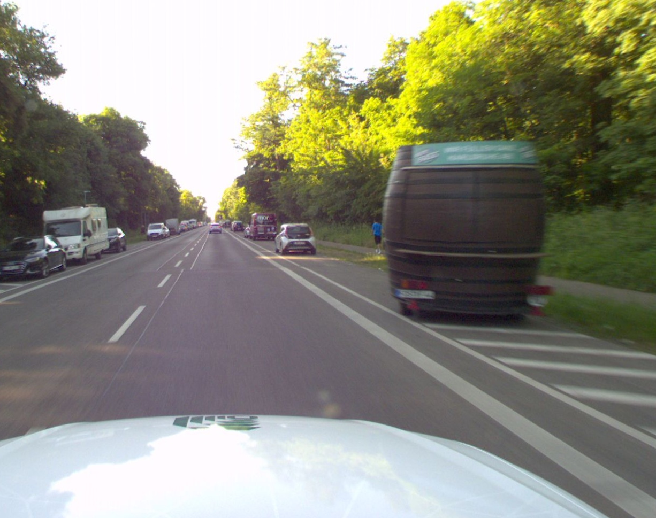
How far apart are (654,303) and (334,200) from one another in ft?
97.9

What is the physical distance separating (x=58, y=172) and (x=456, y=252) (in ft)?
107

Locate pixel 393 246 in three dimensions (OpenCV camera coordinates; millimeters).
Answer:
(927, -224, 8651)

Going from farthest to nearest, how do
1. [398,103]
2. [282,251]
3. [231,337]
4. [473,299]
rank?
[398,103] → [282,251] → [473,299] → [231,337]

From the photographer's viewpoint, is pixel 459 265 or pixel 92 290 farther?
pixel 92 290

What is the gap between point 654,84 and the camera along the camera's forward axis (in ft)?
62.4

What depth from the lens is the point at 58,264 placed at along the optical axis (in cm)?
1746

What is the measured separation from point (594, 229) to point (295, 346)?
12046 millimetres

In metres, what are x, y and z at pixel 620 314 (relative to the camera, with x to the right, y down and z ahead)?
(4.02, 0.74, 8.73)

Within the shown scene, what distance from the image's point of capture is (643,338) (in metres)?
7.87

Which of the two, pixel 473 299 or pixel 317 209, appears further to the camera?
pixel 317 209

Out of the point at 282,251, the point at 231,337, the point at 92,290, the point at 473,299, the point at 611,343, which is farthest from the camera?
the point at 282,251

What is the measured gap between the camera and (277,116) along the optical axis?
72.5 meters

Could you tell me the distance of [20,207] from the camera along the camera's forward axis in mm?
34517

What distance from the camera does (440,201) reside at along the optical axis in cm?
796

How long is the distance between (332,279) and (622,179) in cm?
1449

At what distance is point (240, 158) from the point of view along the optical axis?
75868 millimetres

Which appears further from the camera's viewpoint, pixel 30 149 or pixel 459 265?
pixel 30 149

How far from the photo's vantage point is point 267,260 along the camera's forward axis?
67.8 feet

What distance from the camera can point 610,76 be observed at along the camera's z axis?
21872 mm

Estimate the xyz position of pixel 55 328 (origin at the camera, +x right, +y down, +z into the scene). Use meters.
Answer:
(-4.15, 1.08, 7.31)

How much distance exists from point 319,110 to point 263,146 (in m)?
24.3

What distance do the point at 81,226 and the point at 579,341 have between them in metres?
20.1
